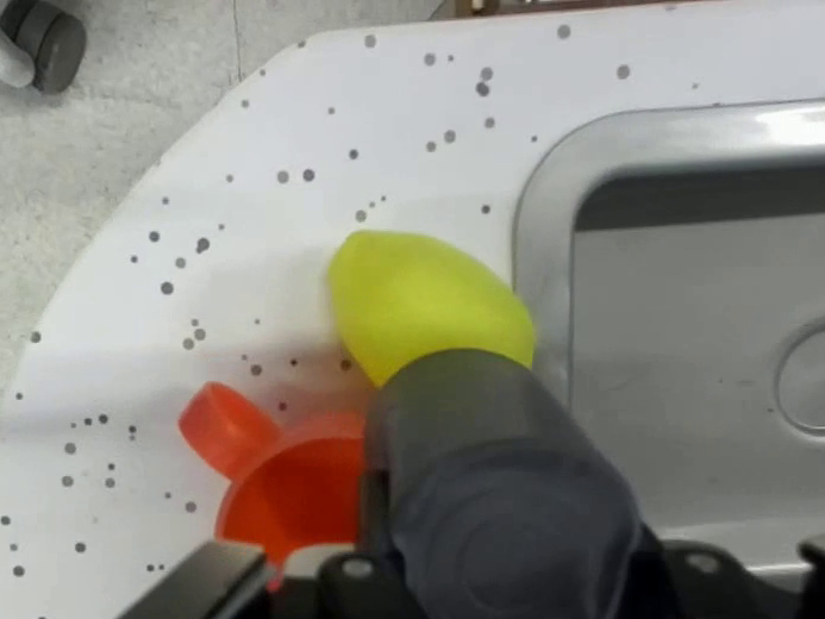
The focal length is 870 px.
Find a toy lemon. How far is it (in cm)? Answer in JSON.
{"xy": [423, 301], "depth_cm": 19.5}
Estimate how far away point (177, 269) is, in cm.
22.5
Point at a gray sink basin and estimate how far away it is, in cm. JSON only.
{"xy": [810, 269], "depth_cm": 28.9}
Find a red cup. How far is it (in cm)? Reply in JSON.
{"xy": [291, 468], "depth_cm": 20.3}
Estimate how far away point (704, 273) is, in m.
0.289
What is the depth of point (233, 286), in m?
0.226
